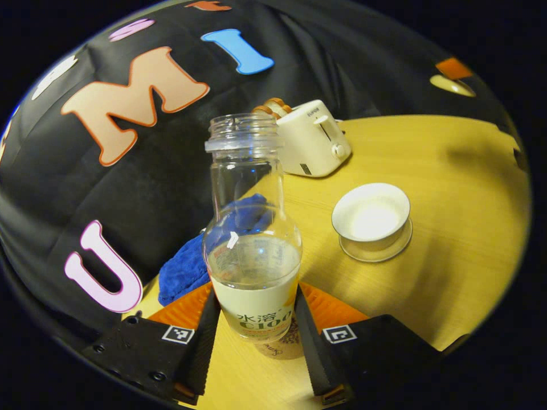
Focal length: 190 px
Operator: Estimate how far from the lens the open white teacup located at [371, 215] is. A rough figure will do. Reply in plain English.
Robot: Measured from the camera, the open white teacup located at [371, 215] is 19 cm away.
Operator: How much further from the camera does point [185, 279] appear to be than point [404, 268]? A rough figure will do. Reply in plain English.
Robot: Taking point [404, 268] as the reference, point [185, 279] is farther away by 14 cm.
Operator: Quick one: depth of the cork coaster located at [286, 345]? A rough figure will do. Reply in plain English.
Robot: Measured from the camera, the cork coaster located at [286, 345] is 13 cm away.
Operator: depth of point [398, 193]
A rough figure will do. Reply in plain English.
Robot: Relative to the camera, point [398, 193] sits at a depth of 16 cm.
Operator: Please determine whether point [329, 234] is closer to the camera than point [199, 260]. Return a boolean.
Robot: true
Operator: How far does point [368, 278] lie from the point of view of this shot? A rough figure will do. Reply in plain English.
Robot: Measured from the camera, point [368, 278] is 16 cm away.
